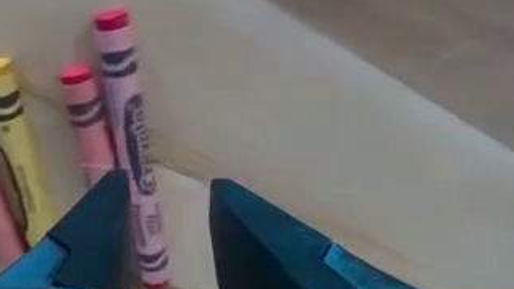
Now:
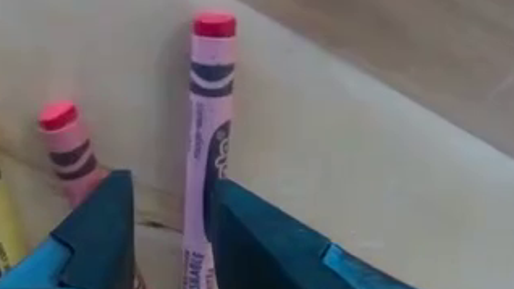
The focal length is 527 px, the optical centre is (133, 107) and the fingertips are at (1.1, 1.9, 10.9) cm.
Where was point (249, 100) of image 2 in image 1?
[232, 58]
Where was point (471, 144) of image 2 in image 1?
[427, 108]
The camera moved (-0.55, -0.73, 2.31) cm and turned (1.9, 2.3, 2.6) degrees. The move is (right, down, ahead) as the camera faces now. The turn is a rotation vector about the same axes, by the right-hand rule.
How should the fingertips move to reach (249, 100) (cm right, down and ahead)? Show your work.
In image 1: (232, 58)
Lens distortion: small
Without the rotation = (232, 58) rotated by (-1.9, -2.3, -2.6) degrees = (208, 72)
Shift in x = 208 - 249 = -41 px
Pixels from centre = 208 - 133 = 75 px
Depth = (focal length × move right - pixels from centre × move ahead) / shift = (527 × (-0.55) - 75 × 2.31) / (-41) = (-289.85 - 173.25) / (-41) = -463.1 / (-41) = 11.3 cm
Right of the camera = (x - centre x) × depth / focal length = (249 - 133) × 11.3 / 527 = 2.5 cm
Down from the camera = (y - centre y) × depth / focal length = (100 - 107) × 11.3 / 527 = -0.2 cm
From the fingertips = (right, down, depth) - fingertips = (2.5, -0.2, 11.3) - (1.1, 1.9, 10.9) = (1.4, -2.1, 0.4) cm
If I closed now, would that point be between the fingertips? maybe
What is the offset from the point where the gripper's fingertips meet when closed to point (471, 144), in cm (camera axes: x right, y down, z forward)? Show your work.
In image 1: (427, 108)
Lens distortion: small
Without the rotation = (427, 108) rotated by (-1.9, -2.3, -2.6) degrees = (400, 113)
Shift in x = 400 - 471 = -71 px
Pixels from centre = 400 - 133 = 267 px
Depth = (focal length × move right - pixels from centre × move ahead) / shift = (527 × (-0.55) - 267 × 2.31) / (-71) = (-289.85 - 616.77) / (-71) = -906.62 / (-71) = 12.8 cm
Right of the camera = (x - centre x) × depth / focal length = (471 - 133) × 12.8 / 527 = 8.2 cm
Down from the camera = (y - centre y) × depth / focal length = (144 - 107) × 12.8 / 527 = 0.9 cm
From the fingertips = (right, down, depth) - fingertips = (8.2, 0.9, 12.8) - (1.1, 1.9, 10.9) = (7.1, -1.0, 1.9) cm
If I closed now, would that point be between the fingertips? no
